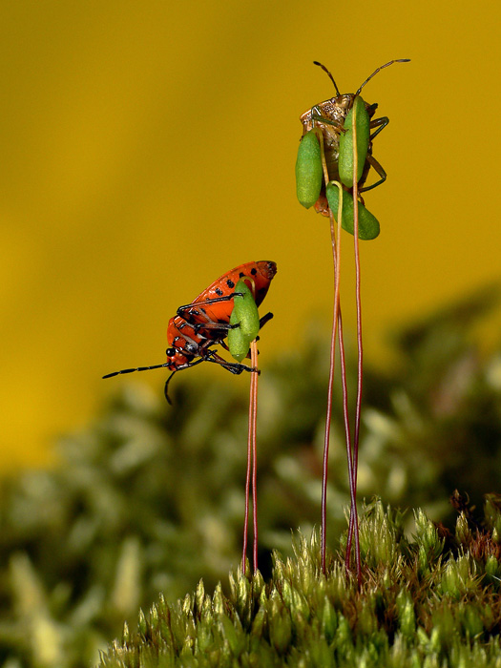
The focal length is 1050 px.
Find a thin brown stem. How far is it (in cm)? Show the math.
Pixel: (357, 410)
Endpoints: (353, 109), (357, 578)
Size in pixels = √((357 − 353)² + (578 − 109)²) = 469 px
Real size ≈ 3.2 cm
Depth = focal length × real size / size in pixels = 1050 × 3.2 / 469 = 7.2 cm
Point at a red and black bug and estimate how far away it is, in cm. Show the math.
Pixel: (210, 322)
Endpoints: (111, 377), (269, 260)
Size in pixels = √((269 − 111)² + (377 − 260)²) = 197 px
Real size ≈ 1.4 cm
Depth = focal length × real size / size in pixels = 1050 × 1.4 / 197 = 7.5 cm
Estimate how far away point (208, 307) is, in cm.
7.3
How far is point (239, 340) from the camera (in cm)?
6.9
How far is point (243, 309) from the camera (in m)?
0.067
